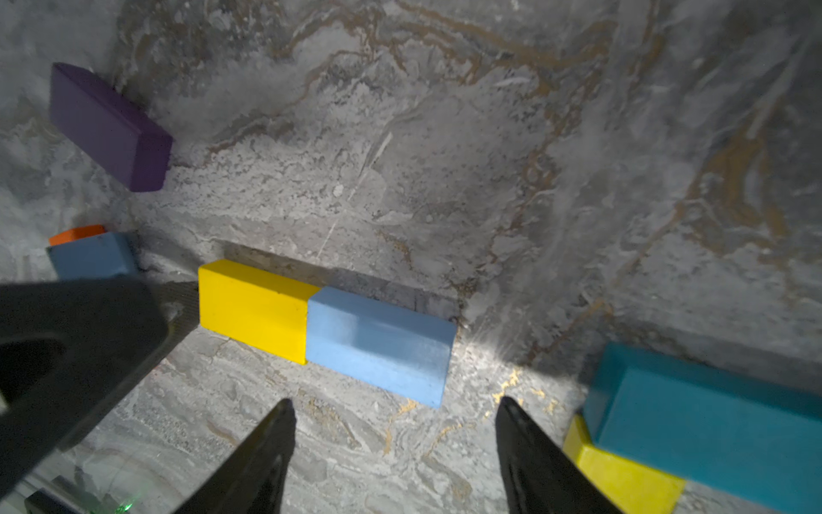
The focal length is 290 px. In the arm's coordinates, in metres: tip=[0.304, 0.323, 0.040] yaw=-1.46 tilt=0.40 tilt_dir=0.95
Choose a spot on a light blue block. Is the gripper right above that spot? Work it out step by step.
Light blue block: at (378, 346)
Where the gripper would land: (413, 389)
Offset right in the picture: about -0.014 m
Offset up in the picture: about 0.014 m
Picture right, in the arm's axes = (cos(yaw), sin(yaw)) = (cos(-1.46), sin(-1.46)) = (0.111, -0.994)
Picture up, in the arm's axes = (-sin(yaw), cos(yaw)) = (0.994, 0.111)
Move = offset right * picture right + offset up * picture up = -0.014 * (0.111, -0.994) + 0.014 * (0.994, 0.111) = (0.012, 0.015) m
Target = tip + move = (0.304, 0.323) + (0.012, 0.015) = (0.316, 0.338) m
Length of the move = sqrt(0.012^2 + 0.015^2) = 0.019 m
Lined up (within 0.02 m)? 0.019 < 0.02, so yes
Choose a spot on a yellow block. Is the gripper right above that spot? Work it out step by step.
Yellow block: at (254, 306)
Where the gripper would land: (413, 389)
Offset right in the picture: about -0.071 m
Offset up in the picture: about 0.022 m
Picture right, in the arm's axes = (cos(yaw), sin(yaw)) = (cos(-1.46), sin(-1.46)) = (0.111, -0.994)
Picture up, in the arm's axes = (-sin(yaw), cos(yaw)) = (0.994, 0.111)
Move = offset right * picture right + offset up * picture up = -0.071 * (0.111, -0.994) + 0.022 * (0.994, 0.111) = (0.014, 0.073) m
Target = tip + move = (0.304, 0.323) + (0.014, 0.073) = (0.318, 0.396) m
Length of the move = sqrt(0.014^2 + 0.073^2) = 0.074 m
Lined up (within 0.02 m)? 0.074 >= 0.02, so no
